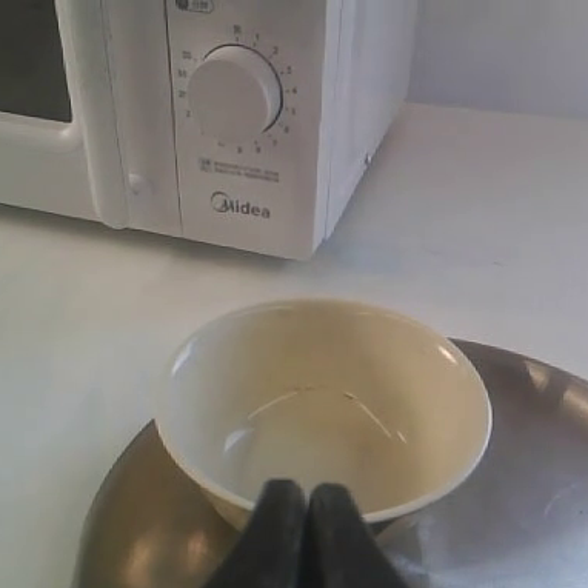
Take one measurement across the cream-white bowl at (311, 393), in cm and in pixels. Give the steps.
Real span: about 12.4 cm
Edges: (157, 416), (488, 406)
Span in pixels = sqrt((488 - 157)^2 + (416 - 406)^2) = 331 px
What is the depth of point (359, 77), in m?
0.444
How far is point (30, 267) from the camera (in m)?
0.446
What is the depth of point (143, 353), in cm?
38.3
